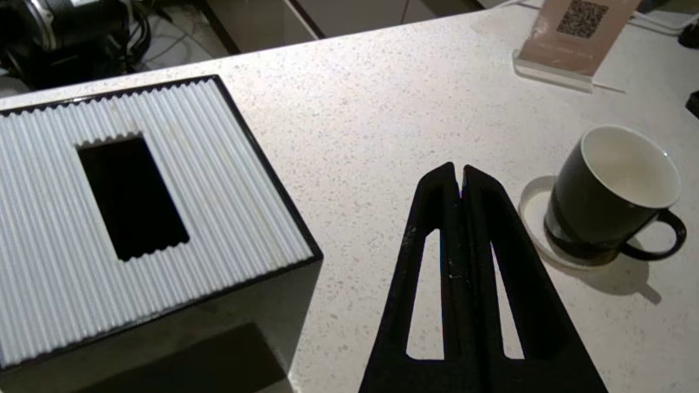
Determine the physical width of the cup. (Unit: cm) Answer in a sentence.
I'd put it at 10.4 centimetres.
